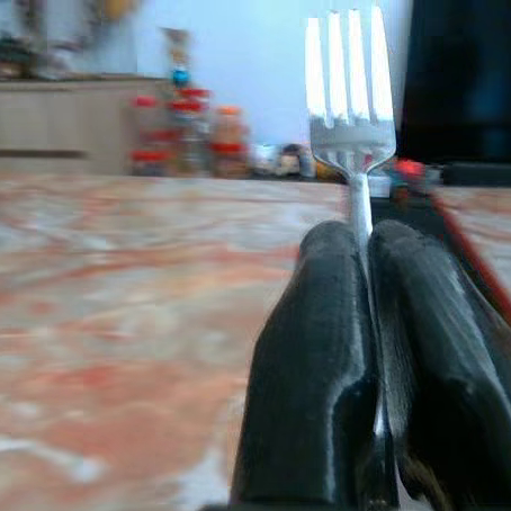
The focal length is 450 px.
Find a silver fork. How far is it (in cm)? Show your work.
Position in the image: (352, 137)
Opposite edges: (311, 145), (394, 138)
Size in the image = sqrt((394 - 311)^2 + (145 - 138)^2) = 83 px
Real size: about 2.3 cm
Distance = focal length * real size / size in the image = 450 * 2.3 / 83 = 12.5 cm
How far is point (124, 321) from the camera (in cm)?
35.3
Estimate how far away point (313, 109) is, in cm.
12.7
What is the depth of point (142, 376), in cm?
28.8
